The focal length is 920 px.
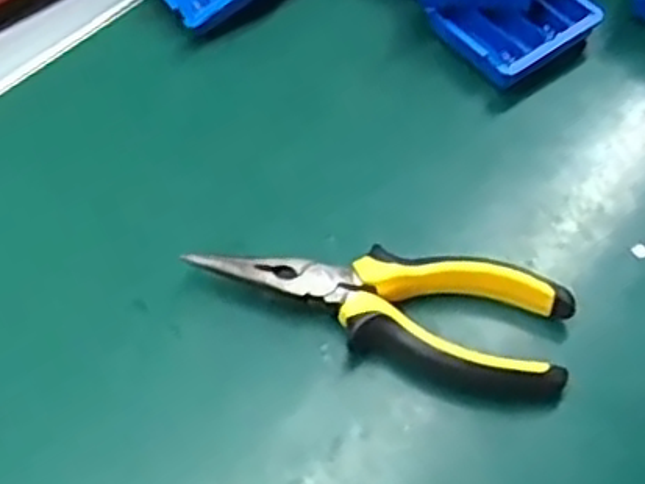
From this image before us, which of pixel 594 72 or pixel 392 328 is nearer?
pixel 392 328

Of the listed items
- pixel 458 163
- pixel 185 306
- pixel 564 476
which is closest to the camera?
pixel 564 476

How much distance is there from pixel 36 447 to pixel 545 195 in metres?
0.244

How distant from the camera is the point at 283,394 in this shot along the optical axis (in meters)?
0.375

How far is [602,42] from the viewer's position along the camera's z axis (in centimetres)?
48.4

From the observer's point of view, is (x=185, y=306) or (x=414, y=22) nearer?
(x=185, y=306)

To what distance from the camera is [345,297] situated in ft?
1.241

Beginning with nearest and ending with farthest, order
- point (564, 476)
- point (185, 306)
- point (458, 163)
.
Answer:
point (564, 476)
point (185, 306)
point (458, 163)

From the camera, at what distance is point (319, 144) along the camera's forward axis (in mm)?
468

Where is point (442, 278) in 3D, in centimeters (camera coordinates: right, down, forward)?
(4.9, 1.4, 38.2)

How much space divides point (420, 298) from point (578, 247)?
7.7 cm

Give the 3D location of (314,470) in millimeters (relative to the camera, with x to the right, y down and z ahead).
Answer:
(-3, 85, 357)

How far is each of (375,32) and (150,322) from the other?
0.202 metres

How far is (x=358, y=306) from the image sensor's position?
37.3cm

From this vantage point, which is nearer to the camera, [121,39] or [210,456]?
[210,456]

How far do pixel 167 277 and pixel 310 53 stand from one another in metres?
0.158

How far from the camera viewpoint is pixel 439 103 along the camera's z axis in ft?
1.514

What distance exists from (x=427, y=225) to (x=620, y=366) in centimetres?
10.3

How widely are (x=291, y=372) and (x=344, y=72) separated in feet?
0.589

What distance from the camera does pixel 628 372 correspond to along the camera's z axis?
37.7 cm

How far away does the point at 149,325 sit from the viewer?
39.6cm

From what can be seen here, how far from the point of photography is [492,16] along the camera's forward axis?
463 millimetres

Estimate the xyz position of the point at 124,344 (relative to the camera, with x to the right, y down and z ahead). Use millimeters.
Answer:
(-84, 42, 393)
